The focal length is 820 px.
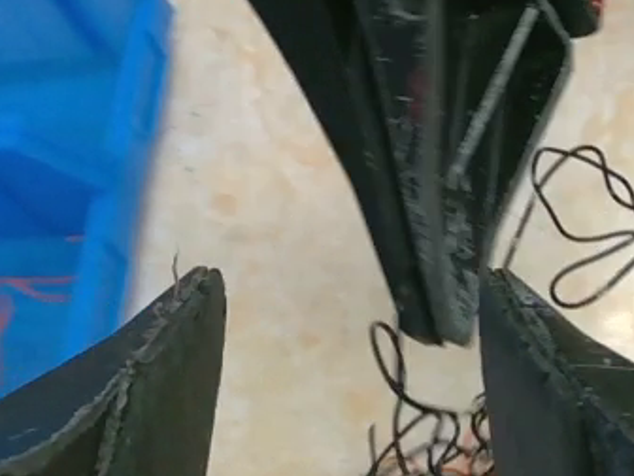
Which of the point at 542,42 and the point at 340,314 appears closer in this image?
the point at 542,42

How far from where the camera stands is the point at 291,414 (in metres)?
0.464

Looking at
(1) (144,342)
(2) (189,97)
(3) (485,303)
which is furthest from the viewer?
(2) (189,97)

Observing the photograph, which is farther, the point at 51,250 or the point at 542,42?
the point at 51,250

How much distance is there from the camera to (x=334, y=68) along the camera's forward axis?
16.8cm

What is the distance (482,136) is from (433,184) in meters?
0.027

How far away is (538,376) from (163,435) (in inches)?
1.76

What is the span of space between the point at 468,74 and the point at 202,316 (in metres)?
0.090

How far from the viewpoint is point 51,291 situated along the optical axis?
0.534 meters

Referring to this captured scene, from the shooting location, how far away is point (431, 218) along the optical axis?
0.172 meters

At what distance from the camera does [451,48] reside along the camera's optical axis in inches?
7.02

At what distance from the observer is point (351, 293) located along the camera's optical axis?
48.6cm

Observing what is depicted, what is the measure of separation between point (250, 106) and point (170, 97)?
62 millimetres

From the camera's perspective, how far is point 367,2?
0.156 m

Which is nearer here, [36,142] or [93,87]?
[36,142]

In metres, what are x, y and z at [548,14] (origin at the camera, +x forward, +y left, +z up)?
(0.185, -0.054, 0.052)

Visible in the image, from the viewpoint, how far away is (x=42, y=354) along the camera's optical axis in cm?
51.7

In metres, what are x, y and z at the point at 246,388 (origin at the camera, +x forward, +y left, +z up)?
(0.477, 0.040, -0.085)

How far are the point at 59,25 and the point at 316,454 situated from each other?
0.354 metres

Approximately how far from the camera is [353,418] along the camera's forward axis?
0.455 m

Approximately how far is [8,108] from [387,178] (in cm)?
51.1

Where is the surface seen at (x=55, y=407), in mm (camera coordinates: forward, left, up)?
(88, 27, -18)

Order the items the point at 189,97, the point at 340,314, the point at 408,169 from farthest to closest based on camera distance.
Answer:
1. the point at 189,97
2. the point at 340,314
3. the point at 408,169
